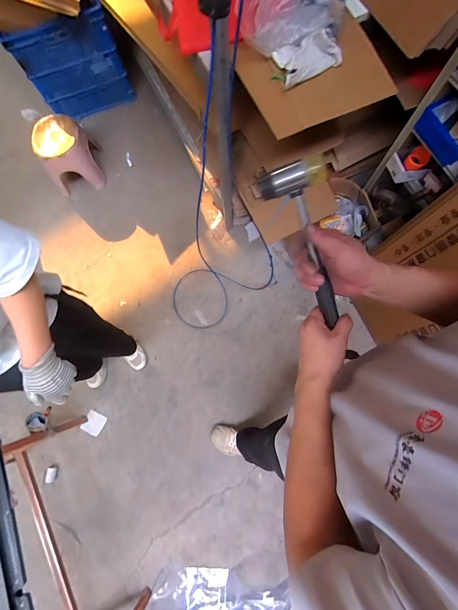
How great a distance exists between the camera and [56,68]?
1.67 meters

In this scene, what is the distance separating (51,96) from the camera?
1.82 m

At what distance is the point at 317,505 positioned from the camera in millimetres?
322

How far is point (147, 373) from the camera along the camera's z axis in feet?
4.87

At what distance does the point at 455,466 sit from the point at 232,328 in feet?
4.61

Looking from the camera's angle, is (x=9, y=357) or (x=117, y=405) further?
(x=117, y=405)

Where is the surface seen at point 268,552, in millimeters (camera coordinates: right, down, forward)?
(188, 1178, 1357)

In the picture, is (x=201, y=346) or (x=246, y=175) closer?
(x=246, y=175)

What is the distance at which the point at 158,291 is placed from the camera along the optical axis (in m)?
1.62

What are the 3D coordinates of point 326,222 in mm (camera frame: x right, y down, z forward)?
(487, -412, 1433)

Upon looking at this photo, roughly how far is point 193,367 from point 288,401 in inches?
20.71

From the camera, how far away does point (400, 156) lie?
1.18m

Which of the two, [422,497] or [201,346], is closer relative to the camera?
[422,497]

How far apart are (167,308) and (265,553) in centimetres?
129.2

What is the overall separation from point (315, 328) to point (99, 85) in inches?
88.87

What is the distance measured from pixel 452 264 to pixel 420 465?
1.00m

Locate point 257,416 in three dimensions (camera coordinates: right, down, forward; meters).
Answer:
(0.141, 0.564, 1.440)

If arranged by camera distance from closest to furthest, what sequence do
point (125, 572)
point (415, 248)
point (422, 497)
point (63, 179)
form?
point (422, 497)
point (415, 248)
point (125, 572)
point (63, 179)

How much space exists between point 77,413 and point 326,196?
67.13 inches

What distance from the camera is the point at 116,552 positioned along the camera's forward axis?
4.318ft

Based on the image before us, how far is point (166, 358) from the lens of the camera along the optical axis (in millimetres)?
1532

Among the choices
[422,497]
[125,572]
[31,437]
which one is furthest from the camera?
[125,572]

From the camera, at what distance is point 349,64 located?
85.1 centimetres
